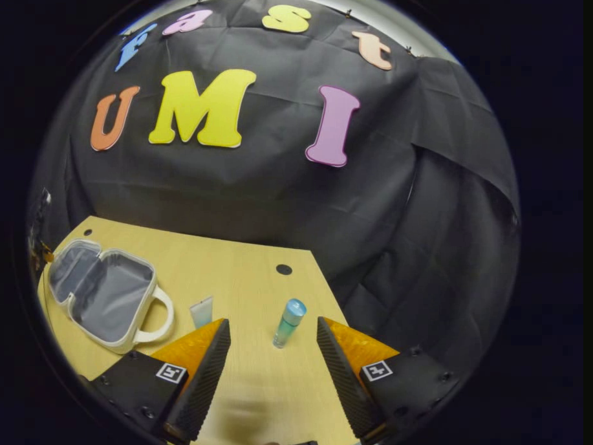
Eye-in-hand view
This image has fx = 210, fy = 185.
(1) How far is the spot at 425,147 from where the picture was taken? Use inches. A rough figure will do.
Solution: 29 inches
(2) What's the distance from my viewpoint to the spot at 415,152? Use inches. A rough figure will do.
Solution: 31 inches
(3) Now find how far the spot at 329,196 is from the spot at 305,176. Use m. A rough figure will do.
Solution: 0.13 meters
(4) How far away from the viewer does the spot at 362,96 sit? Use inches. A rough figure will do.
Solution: 25 inches
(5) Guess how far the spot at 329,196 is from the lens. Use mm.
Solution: 789 millimeters
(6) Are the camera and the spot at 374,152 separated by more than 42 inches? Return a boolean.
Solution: False
